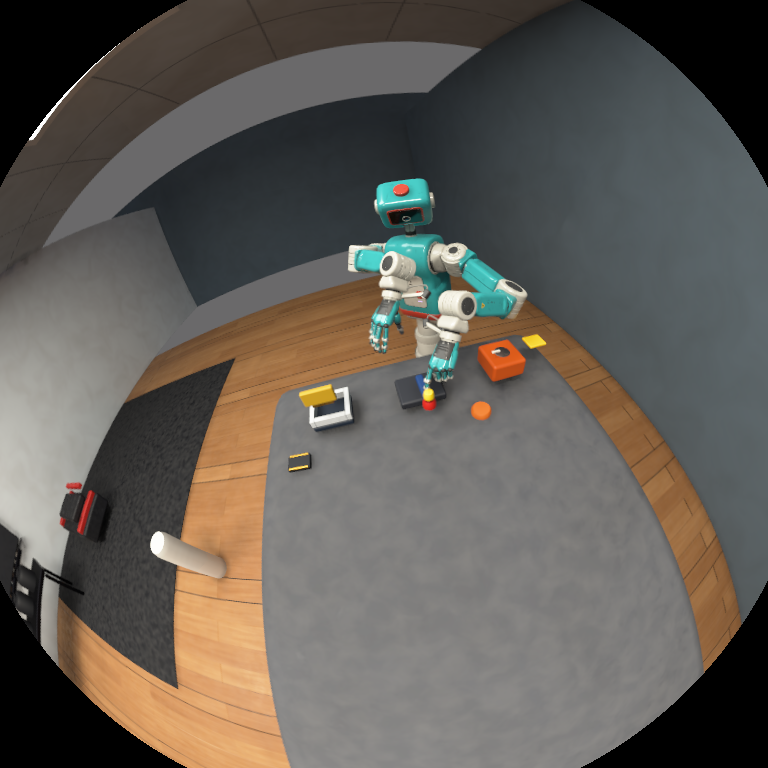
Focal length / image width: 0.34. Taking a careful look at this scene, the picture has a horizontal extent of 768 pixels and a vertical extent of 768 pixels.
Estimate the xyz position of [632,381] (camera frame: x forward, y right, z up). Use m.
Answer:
(1.295, 1.832, 0.018)

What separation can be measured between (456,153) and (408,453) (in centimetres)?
405.5

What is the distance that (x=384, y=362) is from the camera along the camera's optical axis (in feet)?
6.975

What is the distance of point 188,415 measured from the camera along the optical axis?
2110 mm

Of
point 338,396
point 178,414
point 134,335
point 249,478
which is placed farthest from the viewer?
point 134,335

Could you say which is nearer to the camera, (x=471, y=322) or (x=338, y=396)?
(x=338, y=396)

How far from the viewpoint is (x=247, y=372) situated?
8.015 ft

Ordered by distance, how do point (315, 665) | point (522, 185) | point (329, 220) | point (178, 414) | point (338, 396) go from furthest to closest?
point (329, 220) > point (178, 414) > point (522, 185) > point (338, 396) > point (315, 665)

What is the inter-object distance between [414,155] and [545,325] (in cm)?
465.8

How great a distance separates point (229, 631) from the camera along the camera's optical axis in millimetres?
755

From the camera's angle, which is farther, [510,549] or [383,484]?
[383,484]

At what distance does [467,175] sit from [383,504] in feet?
12.740

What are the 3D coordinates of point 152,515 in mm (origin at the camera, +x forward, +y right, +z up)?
(1299, -1854, -1053)

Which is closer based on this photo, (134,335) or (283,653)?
(283,653)

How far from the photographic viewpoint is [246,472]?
1.548 m

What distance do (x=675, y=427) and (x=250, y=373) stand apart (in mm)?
3625

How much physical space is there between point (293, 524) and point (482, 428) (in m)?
0.447

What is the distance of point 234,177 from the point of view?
3628mm

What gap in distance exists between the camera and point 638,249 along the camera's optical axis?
3.011 feet

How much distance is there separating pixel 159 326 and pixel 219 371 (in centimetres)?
323.3

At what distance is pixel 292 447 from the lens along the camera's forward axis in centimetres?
59.3

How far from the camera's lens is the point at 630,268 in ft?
3.442

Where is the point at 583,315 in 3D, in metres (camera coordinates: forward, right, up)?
(1.698, 1.690, 0.580)
